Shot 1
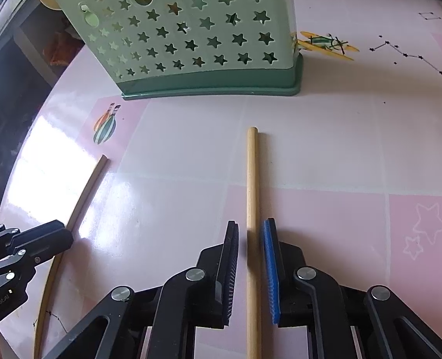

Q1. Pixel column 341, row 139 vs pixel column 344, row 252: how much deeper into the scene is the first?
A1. 29 mm

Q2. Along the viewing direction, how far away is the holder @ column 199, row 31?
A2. 139 mm

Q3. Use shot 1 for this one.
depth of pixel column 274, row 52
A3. 139 mm

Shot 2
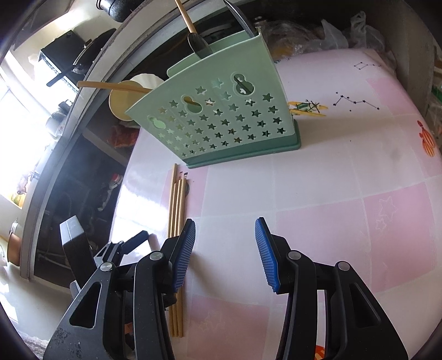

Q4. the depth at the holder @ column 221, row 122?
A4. 180 mm

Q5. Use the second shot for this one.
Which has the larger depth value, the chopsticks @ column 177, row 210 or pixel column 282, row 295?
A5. The chopsticks @ column 177, row 210

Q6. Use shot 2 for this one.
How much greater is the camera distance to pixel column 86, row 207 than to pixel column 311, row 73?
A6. 758 mm

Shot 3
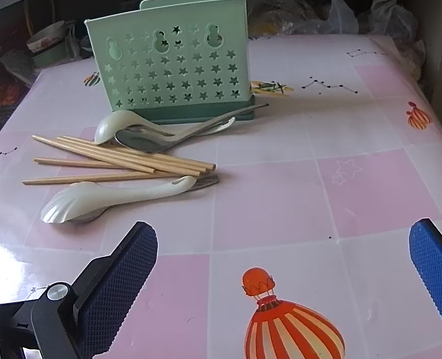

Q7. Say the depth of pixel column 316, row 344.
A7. 167 mm

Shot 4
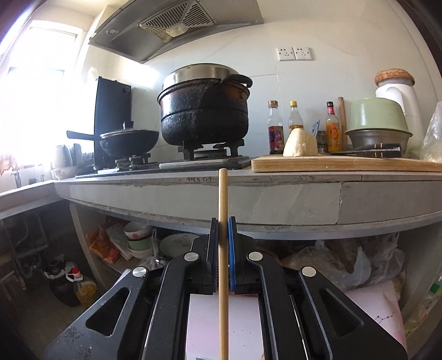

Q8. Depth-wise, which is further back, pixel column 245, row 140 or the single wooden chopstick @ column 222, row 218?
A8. Pixel column 245, row 140

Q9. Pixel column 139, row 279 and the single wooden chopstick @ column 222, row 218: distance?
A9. 74 mm

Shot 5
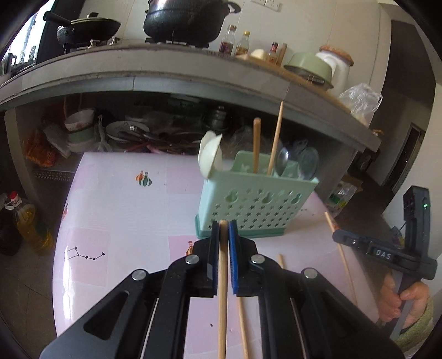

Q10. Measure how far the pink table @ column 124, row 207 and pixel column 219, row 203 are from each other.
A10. 188 mm

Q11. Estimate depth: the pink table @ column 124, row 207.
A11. 284 mm

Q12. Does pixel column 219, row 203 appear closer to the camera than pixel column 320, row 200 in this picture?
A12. Yes

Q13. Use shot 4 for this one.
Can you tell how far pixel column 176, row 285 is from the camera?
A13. 59 mm

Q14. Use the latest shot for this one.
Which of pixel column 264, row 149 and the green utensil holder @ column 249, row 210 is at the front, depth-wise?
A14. The green utensil holder @ column 249, row 210

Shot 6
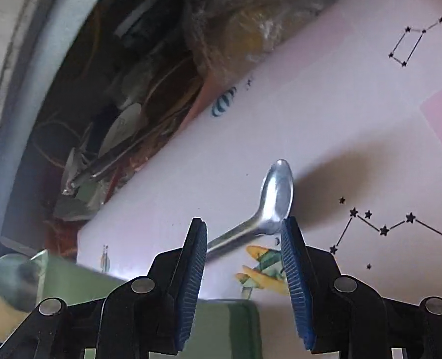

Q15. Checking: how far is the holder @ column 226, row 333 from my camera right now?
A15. 175 mm

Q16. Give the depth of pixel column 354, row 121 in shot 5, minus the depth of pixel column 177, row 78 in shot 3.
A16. 98 mm

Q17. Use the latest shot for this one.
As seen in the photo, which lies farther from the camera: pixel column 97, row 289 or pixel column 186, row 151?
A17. Pixel column 186, row 151

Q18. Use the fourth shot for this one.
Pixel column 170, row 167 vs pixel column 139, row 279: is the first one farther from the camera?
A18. Yes

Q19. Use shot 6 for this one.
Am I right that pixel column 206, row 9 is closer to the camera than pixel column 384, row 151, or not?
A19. No

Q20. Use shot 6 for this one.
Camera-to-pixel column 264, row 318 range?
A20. 195 mm

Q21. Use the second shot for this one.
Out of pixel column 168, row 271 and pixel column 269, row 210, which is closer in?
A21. Pixel column 168, row 271

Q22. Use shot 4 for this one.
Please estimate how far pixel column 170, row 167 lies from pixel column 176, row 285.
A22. 376 mm

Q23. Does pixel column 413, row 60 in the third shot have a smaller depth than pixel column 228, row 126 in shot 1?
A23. No

